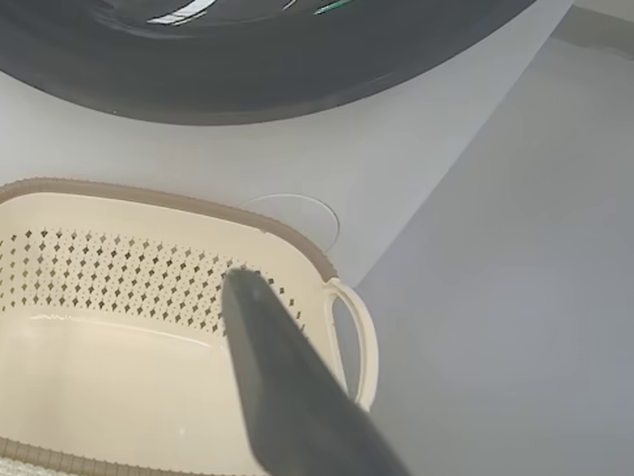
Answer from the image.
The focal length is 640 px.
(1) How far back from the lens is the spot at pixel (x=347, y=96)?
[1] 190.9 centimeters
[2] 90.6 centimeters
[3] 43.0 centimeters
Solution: [3]
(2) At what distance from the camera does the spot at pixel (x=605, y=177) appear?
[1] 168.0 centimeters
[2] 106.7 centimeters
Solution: [2]
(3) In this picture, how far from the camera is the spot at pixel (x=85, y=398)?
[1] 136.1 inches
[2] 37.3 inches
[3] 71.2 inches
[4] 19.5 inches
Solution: [4]
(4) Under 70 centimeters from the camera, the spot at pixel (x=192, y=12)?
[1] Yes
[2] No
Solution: [1]
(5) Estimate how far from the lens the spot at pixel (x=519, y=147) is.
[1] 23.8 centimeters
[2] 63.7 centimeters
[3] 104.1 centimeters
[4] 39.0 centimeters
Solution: [3]
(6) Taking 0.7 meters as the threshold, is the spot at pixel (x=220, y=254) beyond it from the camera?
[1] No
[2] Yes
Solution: [1]
